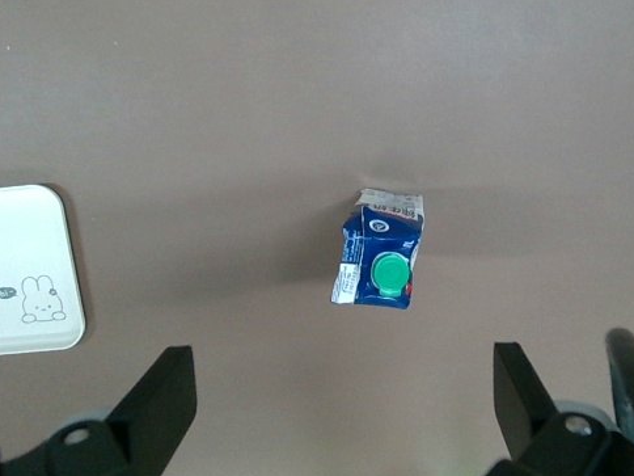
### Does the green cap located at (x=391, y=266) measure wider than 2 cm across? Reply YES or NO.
YES

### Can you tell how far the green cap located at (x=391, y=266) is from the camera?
42.8 cm

